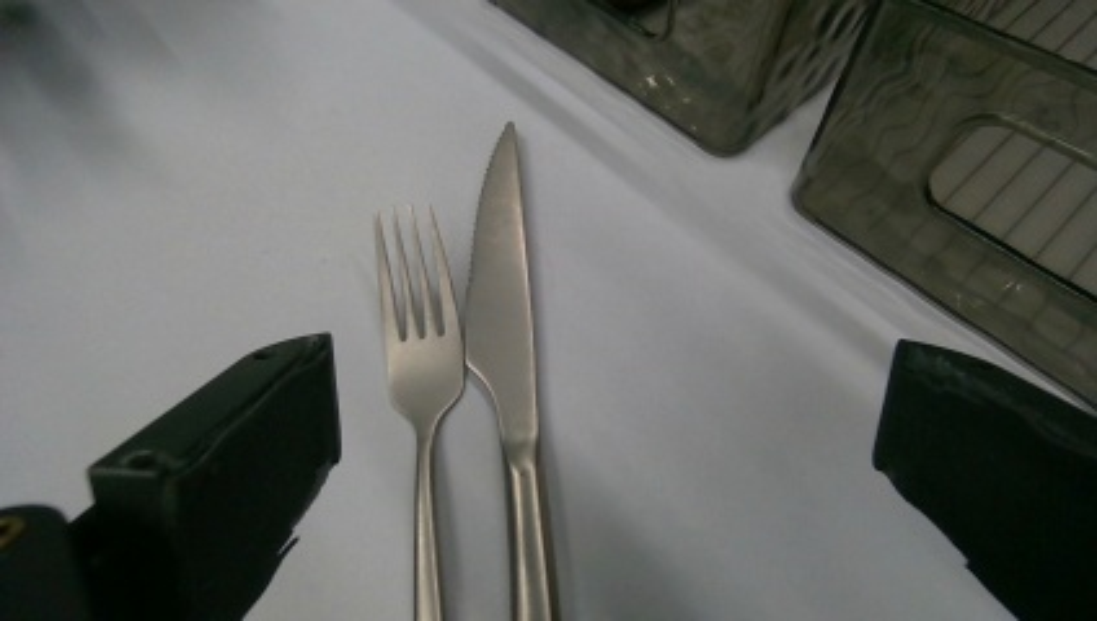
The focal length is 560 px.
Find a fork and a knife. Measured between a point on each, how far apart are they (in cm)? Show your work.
Fork: pixel (425, 345), depth ≈ 17.3 cm
Knife: pixel (500, 355), depth ≈ 16.8 cm
Gap in the image plane ≈ 2.4 cm
Depth gap = 17.3 - 16.8 = 0.5 cm
Total distance = sqrt(gap in the image plane^2 + depth gap^2) = sqrt(2.4^2 + 0.5^2) = 2.5 cm
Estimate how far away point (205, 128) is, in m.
0.229
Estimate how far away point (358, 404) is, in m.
0.166
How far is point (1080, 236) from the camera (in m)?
0.143
